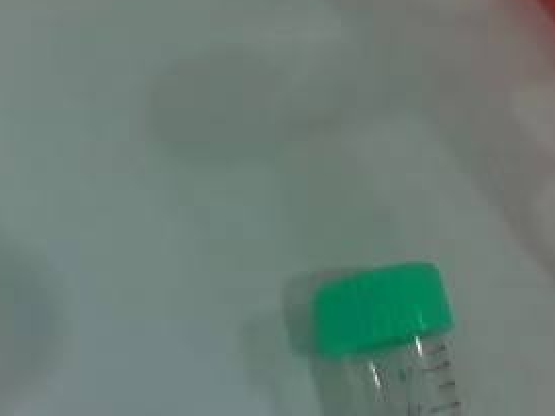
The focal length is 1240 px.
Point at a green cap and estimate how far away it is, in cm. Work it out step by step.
Location: (388, 306)
Endpoints: (316, 322), (444, 294)
Apparent span = √((444 − 316)² + (322 − 294)²) = 131 px
Physical span ≈ 1.9 cm
Depth = focal length × physical span / apparent span = 1240 × 1.9 / 131 = 18.0 cm
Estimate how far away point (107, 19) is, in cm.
19.9
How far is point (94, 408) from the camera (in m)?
0.18
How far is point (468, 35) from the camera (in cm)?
22.0
